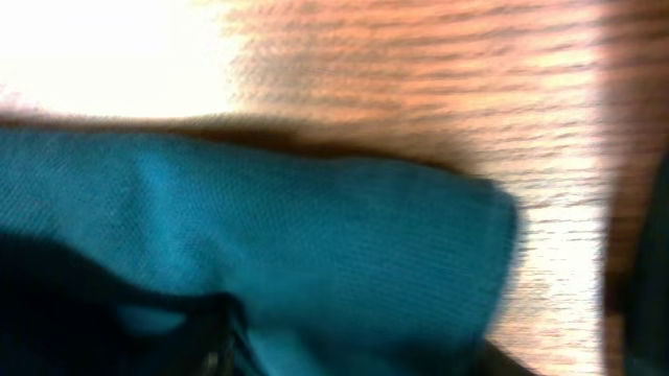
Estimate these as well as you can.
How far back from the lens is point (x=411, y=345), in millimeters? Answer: Roughly 75 millimeters.
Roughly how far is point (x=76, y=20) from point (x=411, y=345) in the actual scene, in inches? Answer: Roughly 4.3 inches.
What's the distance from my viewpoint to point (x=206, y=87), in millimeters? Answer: Roughly 81 millimeters.
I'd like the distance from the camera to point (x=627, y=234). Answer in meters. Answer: Roughly 0.076 meters.
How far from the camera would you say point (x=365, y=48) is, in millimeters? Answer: Roughly 72 millimeters.
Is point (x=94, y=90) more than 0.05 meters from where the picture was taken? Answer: Yes.
